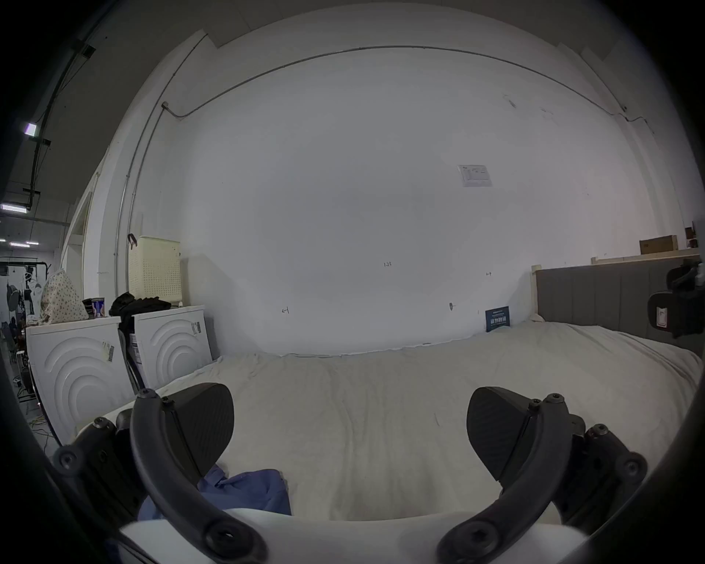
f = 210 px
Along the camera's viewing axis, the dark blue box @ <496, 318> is 106.6 centimetres out.
